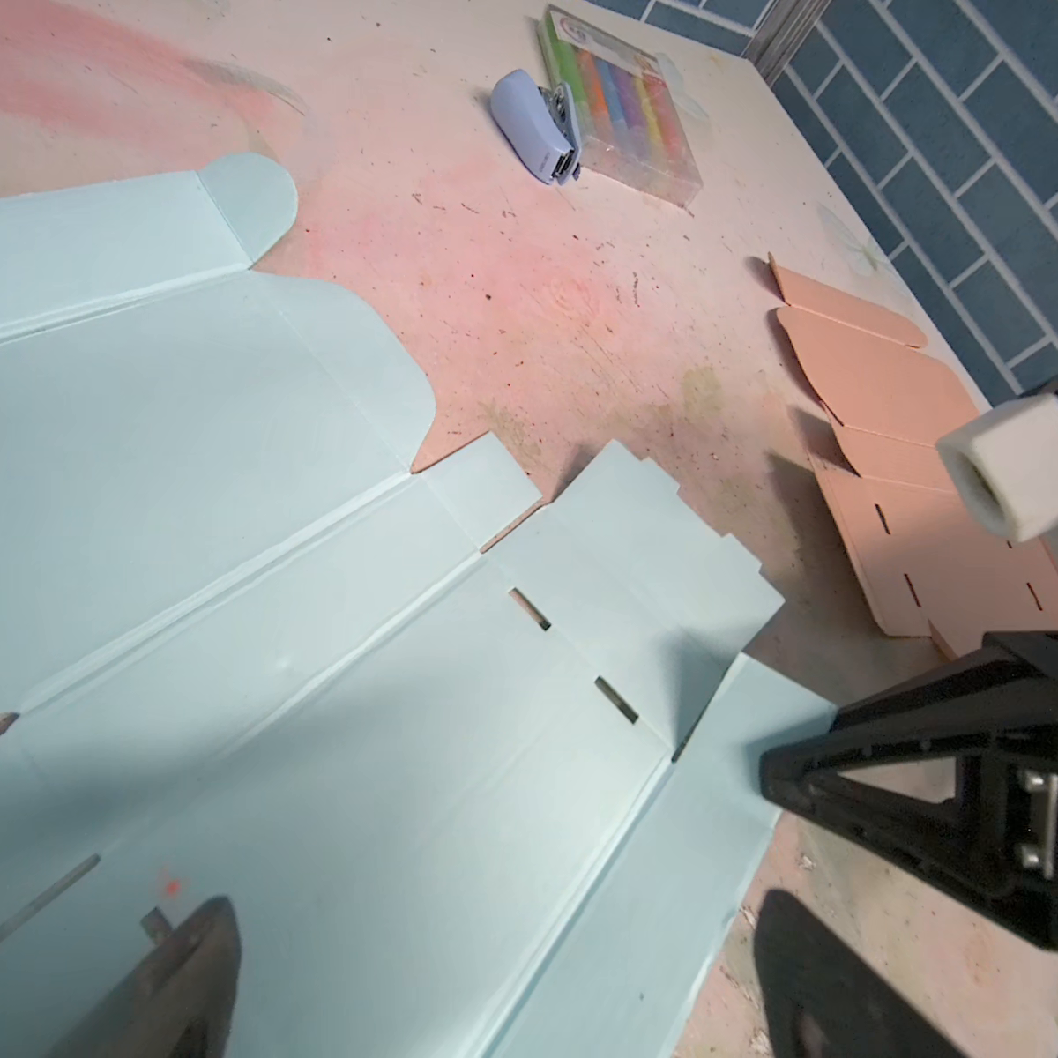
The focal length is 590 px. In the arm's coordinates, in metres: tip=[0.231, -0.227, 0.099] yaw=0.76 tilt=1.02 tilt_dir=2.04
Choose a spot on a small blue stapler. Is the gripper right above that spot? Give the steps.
Small blue stapler: at (535, 115)
Spot straight below the gripper: (347, 921)
Error right in the picture ≈ 0.064 m
Error up in the picture ≈ 0.389 m
Picture right, in the arm's axes = (cos(yaw), sin(yaw)) = (cos(0.76), sin(0.76)) = (0.725, 0.689)
Picture up, in the arm's axes = (-sin(yaw), cos(yaw)) = (-0.689, 0.725)
Move = error right × picture right + error up × picture up = 0.064 × (0.725, 0.689) + 0.389 × (-0.689, 0.725) = (-0.222, 0.326) m
New position = tip + move = (0.231, -0.227) + (-0.222, 0.326) = (0.009, 0.099) m
Length of the move = √((-0.222)² + 0.326²) = 0.394 m
Lined up (within 0.02 m)? 0.394 ≥ 0.02, so no
